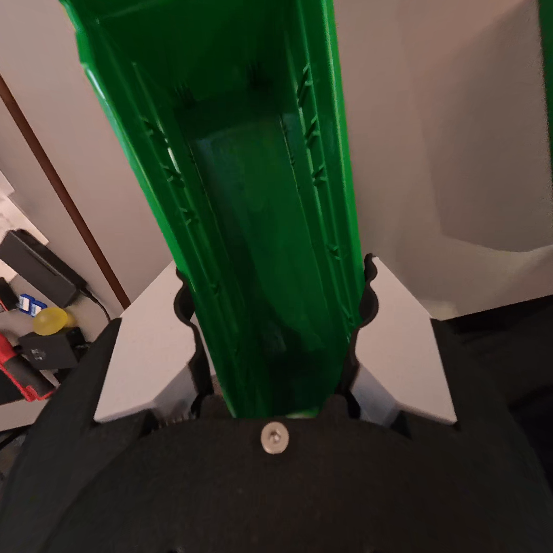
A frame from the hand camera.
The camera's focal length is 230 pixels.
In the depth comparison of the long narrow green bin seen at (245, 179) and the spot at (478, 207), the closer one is the long narrow green bin seen at (245, 179).
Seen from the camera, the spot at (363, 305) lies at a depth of 10 cm.
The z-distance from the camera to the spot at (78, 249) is 37 cm.
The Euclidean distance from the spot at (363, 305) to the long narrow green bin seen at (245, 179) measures 15 cm.
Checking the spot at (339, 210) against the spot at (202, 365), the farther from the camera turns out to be the spot at (339, 210).
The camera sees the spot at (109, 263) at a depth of 38 cm.
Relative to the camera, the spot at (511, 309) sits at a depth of 34 cm.
